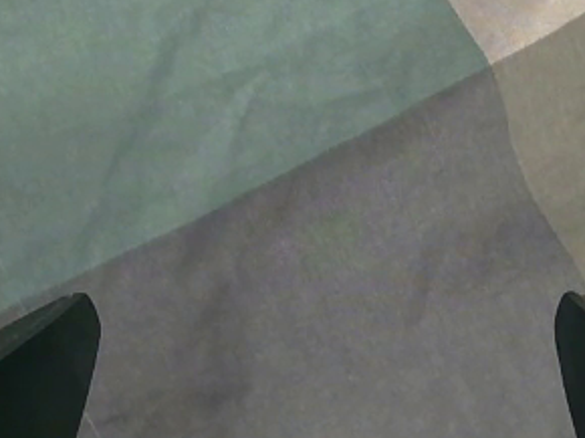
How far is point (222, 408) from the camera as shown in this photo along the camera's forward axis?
28.8 centimetres

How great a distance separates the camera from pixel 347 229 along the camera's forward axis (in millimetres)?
293

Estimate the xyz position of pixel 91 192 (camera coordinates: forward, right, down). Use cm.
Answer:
(28.4, -7.1, -0.9)

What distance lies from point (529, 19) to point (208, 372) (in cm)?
18.1

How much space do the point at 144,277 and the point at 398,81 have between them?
0.388 ft

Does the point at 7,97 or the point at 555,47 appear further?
the point at 555,47

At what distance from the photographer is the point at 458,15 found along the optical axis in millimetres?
300

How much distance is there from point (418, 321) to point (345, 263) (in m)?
0.035

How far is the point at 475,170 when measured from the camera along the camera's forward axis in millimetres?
298

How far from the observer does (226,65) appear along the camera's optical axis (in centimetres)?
29.1

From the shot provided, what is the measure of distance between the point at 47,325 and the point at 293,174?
0.562 ft

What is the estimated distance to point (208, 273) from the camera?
0.943ft

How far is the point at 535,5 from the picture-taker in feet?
0.994

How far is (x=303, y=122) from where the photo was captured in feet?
0.961

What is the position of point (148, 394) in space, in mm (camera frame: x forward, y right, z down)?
(286, -51, 63)

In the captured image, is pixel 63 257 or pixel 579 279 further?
pixel 579 279

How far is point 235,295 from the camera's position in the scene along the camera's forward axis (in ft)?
0.945

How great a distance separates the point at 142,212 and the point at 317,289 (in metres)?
0.069

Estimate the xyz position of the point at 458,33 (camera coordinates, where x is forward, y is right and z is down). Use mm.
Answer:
(300, 64, -71)
